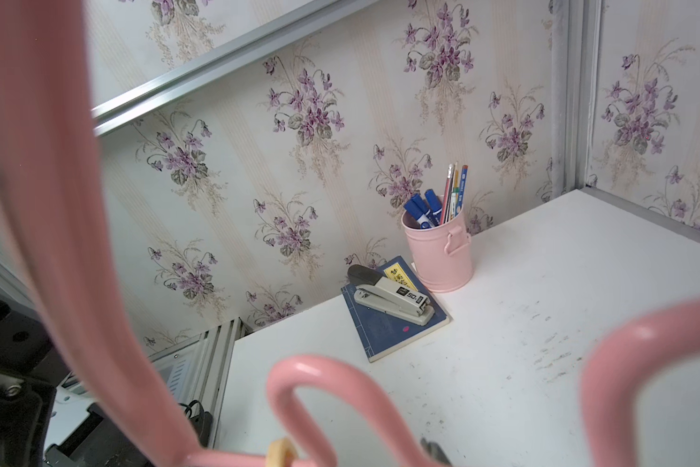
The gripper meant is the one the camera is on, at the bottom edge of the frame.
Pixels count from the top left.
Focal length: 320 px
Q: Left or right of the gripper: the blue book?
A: Right.
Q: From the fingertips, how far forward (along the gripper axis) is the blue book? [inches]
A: 13.0 inches.
